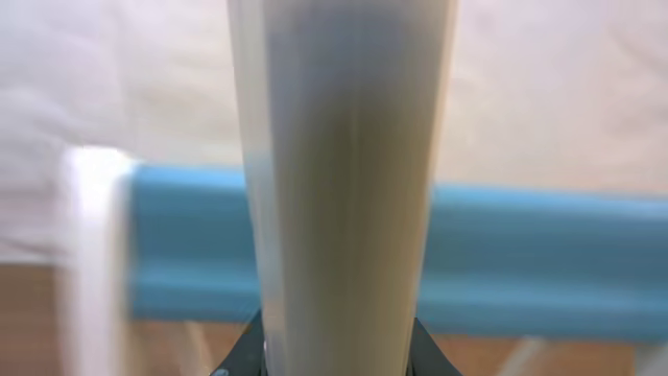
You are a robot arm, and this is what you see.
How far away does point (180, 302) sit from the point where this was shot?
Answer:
Approx. 157 mm.
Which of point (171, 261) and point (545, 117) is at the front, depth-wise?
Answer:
Point (171, 261).
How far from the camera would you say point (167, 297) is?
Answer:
Approx. 157 mm.
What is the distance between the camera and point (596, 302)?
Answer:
Approx. 159 mm.
